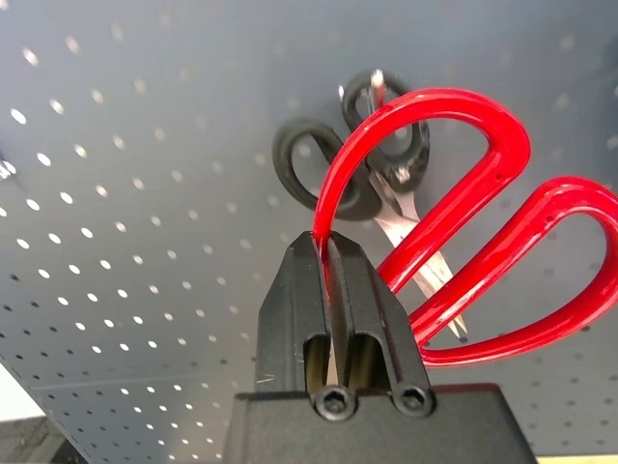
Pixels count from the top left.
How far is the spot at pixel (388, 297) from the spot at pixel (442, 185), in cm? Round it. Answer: 12
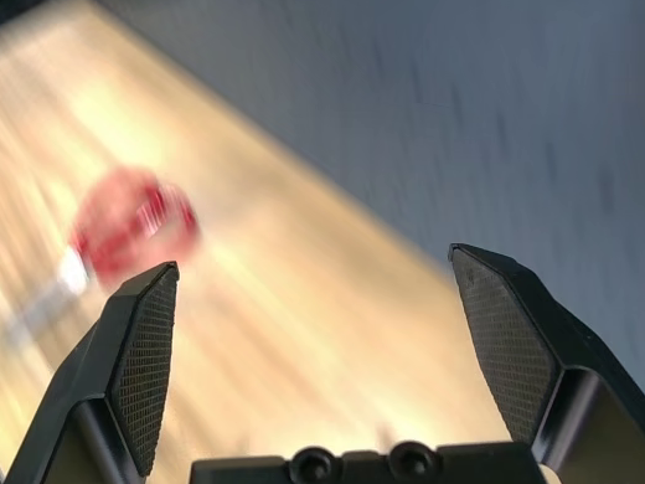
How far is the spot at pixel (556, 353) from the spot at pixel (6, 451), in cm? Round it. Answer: 34
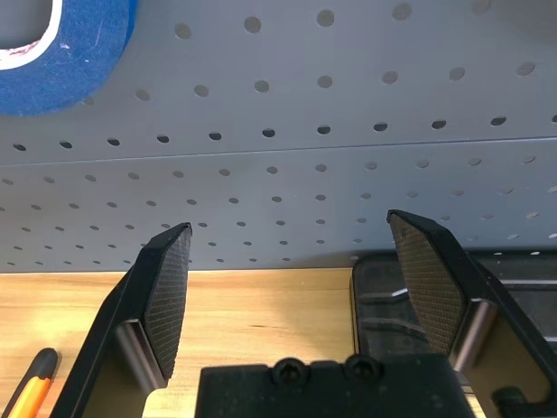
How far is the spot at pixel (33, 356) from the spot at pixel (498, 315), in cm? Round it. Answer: 33
